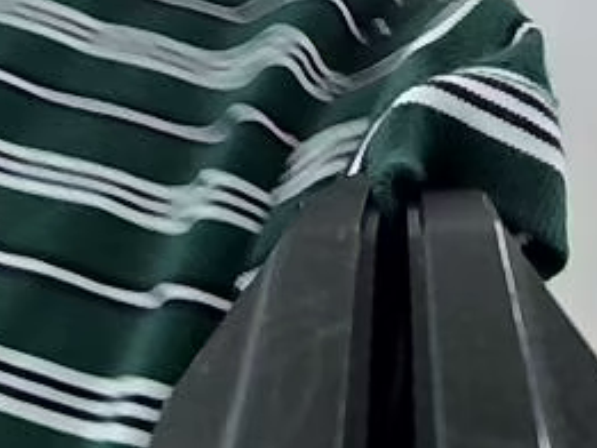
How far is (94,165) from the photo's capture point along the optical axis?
149 millimetres

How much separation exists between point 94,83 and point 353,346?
0.115 metres

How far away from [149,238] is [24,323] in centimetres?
2.5

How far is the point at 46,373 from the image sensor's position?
128mm

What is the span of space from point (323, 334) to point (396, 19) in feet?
0.367

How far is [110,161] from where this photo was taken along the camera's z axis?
0.150m

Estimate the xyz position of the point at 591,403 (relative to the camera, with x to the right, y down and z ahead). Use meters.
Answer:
(0.026, 0.016, 0.060)

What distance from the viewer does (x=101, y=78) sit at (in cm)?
16.1

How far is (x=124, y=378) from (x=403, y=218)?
0.213 ft

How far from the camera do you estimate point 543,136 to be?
9.9cm

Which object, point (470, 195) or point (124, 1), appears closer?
point (470, 195)

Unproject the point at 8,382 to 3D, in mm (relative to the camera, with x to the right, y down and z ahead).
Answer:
(-47, 26, 128)

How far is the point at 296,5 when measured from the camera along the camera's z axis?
0.160 m

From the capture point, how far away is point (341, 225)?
8.1 cm

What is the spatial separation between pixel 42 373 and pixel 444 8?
11.1 centimetres

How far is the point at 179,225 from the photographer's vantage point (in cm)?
14.1

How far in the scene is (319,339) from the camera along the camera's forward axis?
66 mm

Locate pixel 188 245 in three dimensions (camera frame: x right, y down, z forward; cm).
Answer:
(-2.0, 0.4, 13.8)
